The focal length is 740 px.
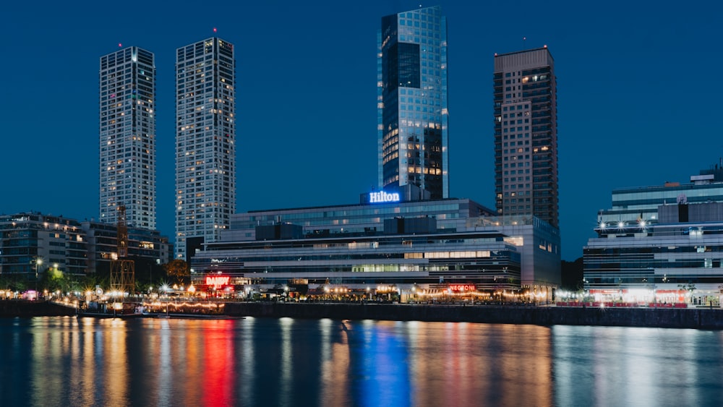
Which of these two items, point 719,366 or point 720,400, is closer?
point 720,400

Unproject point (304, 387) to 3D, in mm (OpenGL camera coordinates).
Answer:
(-4775, -15255, -61562)

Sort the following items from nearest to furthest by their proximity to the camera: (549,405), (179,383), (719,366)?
(549,405)
(179,383)
(719,366)

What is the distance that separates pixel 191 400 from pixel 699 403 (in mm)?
37634

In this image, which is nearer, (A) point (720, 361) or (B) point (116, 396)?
(B) point (116, 396)

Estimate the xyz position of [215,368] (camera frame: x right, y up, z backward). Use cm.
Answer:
(-1453, -1636, -7356)

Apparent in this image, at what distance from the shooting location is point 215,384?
62.4 meters

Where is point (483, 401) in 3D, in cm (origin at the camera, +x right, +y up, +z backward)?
(893, -1452, -5431)

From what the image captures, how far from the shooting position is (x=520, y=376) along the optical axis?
221 ft

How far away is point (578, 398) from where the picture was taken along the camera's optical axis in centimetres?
5597

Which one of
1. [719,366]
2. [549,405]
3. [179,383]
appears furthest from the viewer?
[719,366]

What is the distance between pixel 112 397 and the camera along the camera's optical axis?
5584 cm

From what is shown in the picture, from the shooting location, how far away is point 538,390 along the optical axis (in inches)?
2360

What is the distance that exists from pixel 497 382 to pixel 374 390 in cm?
1109

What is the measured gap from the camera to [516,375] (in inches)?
2677

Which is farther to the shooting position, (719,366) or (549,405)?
(719,366)

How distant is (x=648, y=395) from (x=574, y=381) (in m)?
8.04

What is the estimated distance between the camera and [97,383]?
2500 inches

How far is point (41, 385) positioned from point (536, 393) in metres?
41.1

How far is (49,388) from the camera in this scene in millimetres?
61219

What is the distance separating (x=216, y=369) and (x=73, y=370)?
1392 cm

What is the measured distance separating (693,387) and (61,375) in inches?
2226

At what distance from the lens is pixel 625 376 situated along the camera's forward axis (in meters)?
68.4
